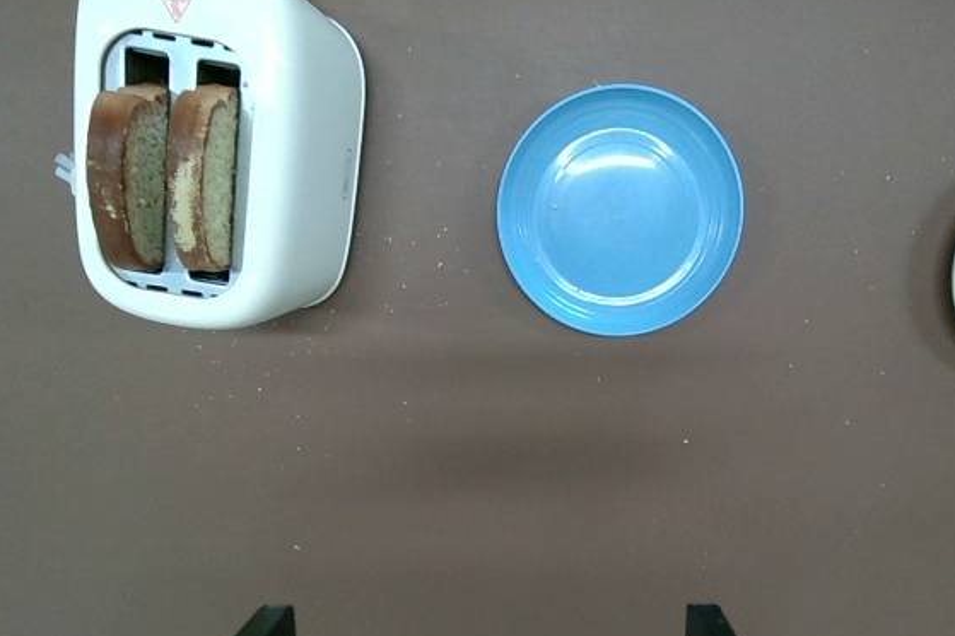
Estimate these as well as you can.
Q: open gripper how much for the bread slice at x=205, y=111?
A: ~1.5in
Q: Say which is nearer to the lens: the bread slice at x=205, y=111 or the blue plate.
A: the bread slice
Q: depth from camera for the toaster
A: ~14.7in
